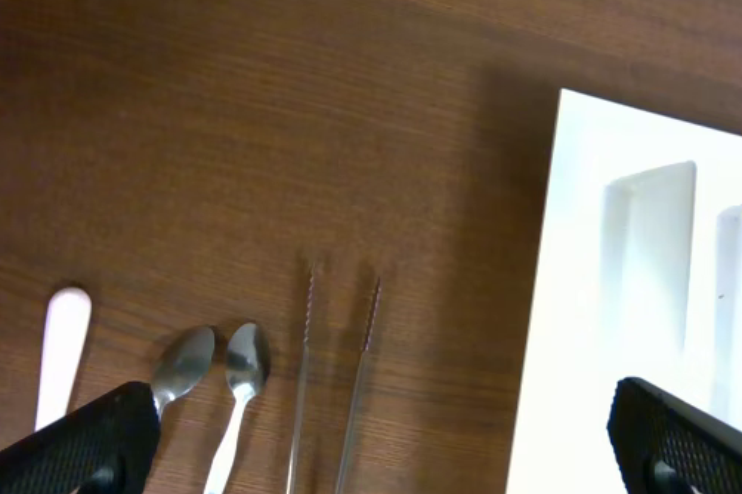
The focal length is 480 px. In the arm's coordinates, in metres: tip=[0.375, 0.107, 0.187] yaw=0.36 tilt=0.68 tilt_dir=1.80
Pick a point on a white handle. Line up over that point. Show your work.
White handle: at (61, 345)
Where the gripper would land: (349, 364)
Gap right in the picture ≈ -0.162 m
Gap up in the picture ≈ 0.010 m
Picture right, in the arm's axes = (cos(yaw), sin(yaw)) = (cos(0.36), sin(0.36)) = (0.936, 0.352)
Picture up, in the arm's axes = (-sin(yaw), cos(yaw)) = (-0.352, 0.936)
Move = gap right * picture right + gap up * picture up = -0.162 * (0.936, 0.352) + 0.010 * (-0.352, 0.936) = (-0.155, -0.048) m
Target = tip + move = (0.375, 0.107) + (-0.155, -0.048) = (0.220, 0.059) m
Distance to move = sqrt((-0.155)^2 + (-0.048)^2) = 0.162 m
Already lined up (within 0.02 m)? 0.162 >= 0.02, so no
